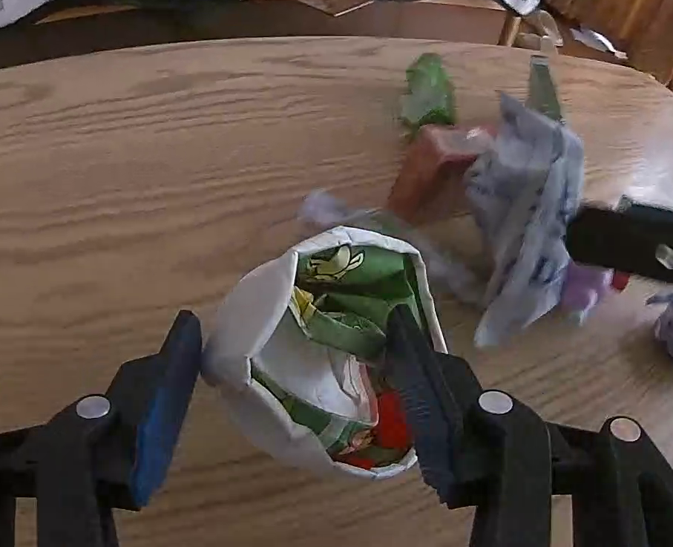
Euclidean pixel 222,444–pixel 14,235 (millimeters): 146
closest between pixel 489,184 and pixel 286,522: pixel 286,522
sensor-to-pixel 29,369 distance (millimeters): 158
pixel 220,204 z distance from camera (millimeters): 226
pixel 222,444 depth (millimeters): 163
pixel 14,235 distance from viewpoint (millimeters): 188
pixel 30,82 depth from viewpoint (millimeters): 251
